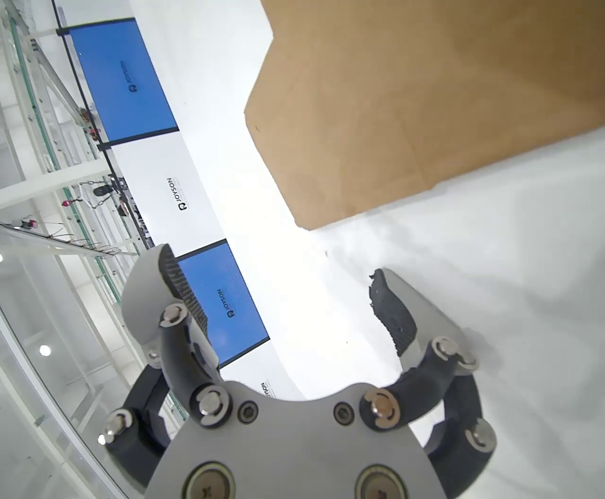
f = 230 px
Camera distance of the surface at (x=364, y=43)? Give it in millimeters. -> I'd say 74 mm.
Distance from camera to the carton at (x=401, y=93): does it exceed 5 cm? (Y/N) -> Y
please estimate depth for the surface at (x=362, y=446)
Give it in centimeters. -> Around 5.3 cm.
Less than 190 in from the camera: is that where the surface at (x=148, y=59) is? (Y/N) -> Y
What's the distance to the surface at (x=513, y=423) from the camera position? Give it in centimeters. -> I'd say 8.3 cm.
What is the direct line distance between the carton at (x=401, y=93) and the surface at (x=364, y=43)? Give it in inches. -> Somewhere around 0.9 in.
